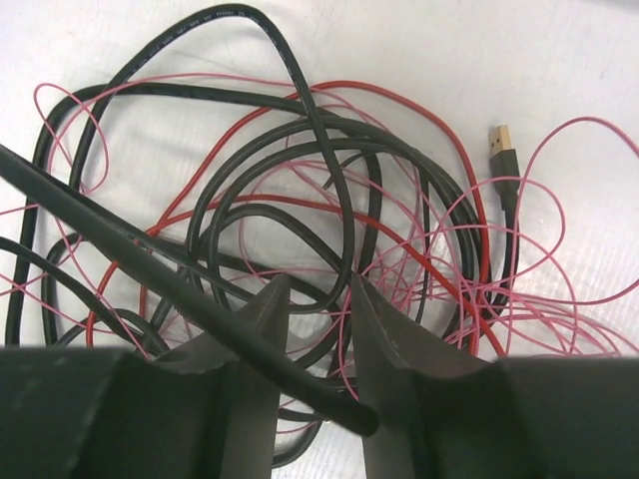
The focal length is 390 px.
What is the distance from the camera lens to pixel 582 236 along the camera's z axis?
19.0cm

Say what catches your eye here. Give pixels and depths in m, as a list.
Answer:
- gold plug [499,147]: 0.187 m

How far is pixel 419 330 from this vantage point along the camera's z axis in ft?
0.30

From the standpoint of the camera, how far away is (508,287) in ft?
0.61

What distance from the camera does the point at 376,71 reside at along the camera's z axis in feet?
0.65

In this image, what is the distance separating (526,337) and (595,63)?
13.6cm

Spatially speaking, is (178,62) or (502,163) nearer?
(502,163)

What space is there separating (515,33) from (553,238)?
3.98 inches

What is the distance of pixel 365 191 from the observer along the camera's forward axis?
20.2 centimetres

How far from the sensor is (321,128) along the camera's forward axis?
17.5cm

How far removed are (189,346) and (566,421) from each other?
7.2 centimetres

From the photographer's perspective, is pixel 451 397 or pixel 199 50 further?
pixel 199 50

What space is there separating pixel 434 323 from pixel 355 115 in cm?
11.6

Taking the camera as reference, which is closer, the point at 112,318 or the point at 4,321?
the point at 112,318

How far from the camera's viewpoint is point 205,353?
78mm

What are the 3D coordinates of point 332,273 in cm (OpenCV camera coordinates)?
(0.7, 1.6, 20.9)

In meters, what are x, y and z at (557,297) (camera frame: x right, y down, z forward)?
(0.118, 0.027, 0.193)

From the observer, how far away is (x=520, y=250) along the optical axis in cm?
19.3
